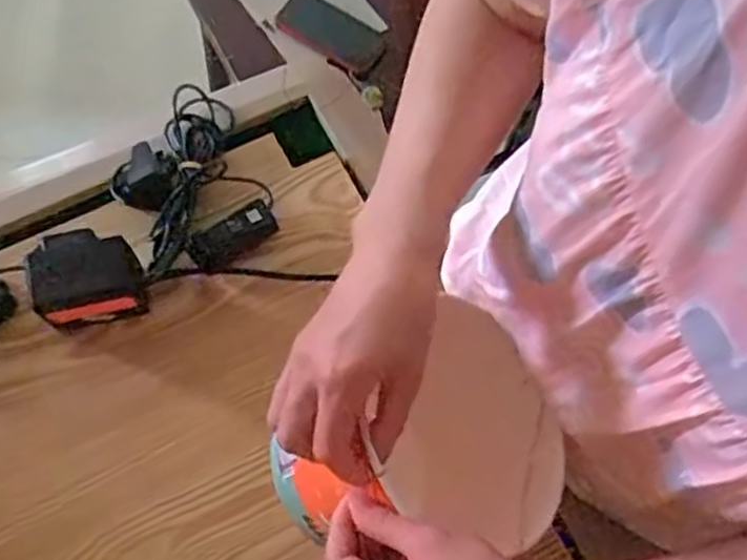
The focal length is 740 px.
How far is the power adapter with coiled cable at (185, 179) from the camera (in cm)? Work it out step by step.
Endpoints: (189, 84), (260, 236)
Real size: about 14.4 cm
Apparent size = sqrt((260 - 189)^2 + (236 - 84)^2) = 168 px
Depth = focal length * real size / apparent size = 740 * 14.4 / 168 = 63.4 cm
